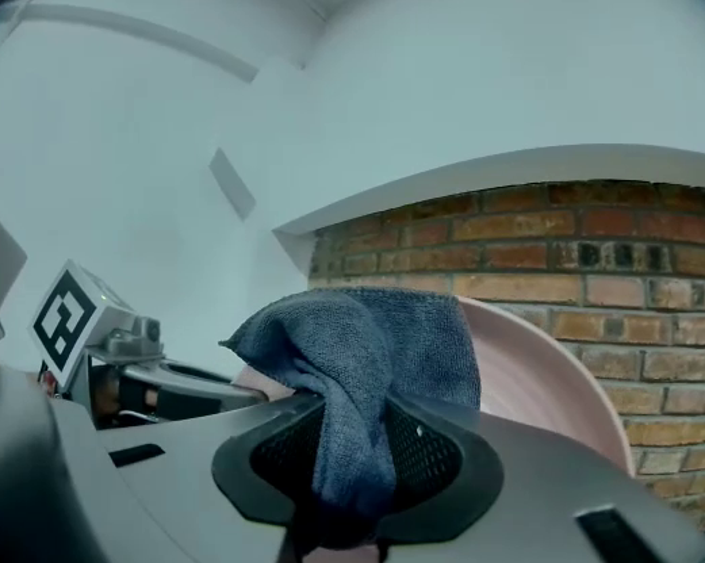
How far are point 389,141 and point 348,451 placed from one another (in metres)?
0.415

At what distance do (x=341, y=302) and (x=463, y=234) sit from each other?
1.230 feet

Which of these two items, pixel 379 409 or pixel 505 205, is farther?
pixel 505 205

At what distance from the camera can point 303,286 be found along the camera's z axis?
703mm

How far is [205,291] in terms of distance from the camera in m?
0.558

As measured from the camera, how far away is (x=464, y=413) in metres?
0.066

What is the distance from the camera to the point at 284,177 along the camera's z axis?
486mm

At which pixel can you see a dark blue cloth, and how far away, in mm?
(371, 355), 99 mm

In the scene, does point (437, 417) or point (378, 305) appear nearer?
point (437, 417)

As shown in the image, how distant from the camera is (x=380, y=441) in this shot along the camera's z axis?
0.091 meters

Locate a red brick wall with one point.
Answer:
(621, 272)

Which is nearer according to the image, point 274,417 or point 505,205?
point 274,417

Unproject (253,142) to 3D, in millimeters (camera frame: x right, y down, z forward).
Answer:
(-270, -384, 475)

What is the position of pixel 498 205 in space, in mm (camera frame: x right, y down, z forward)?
(283, -152, 336)

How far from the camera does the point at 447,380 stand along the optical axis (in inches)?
3.87

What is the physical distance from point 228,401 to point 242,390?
0.015 meters

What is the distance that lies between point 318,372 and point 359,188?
1.194 ft

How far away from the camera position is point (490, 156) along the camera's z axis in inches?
8.94

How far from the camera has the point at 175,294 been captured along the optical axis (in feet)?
1.659
